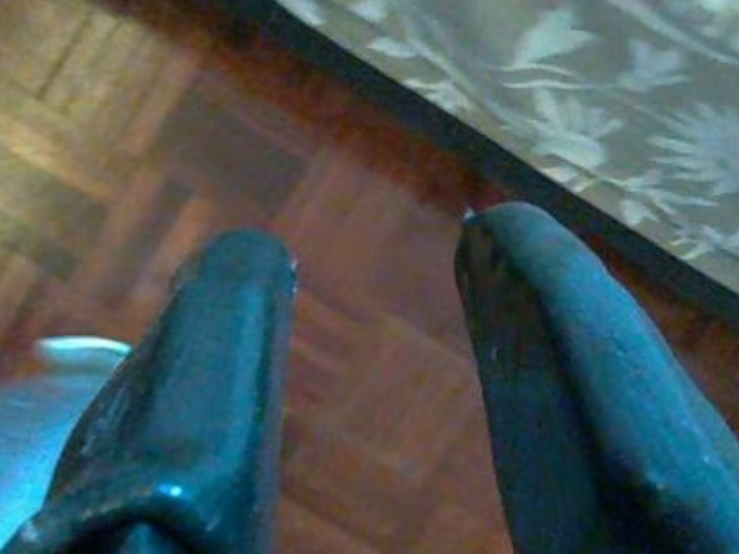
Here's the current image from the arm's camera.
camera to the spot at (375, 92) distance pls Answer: 0.649 m
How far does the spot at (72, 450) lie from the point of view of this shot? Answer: 0.065 m
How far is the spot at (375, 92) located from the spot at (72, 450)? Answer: 0.612 m
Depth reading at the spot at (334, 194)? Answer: 0.665 m
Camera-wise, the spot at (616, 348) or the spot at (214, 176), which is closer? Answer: the spot at (616, 348)
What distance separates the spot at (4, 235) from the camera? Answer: 0.646 m
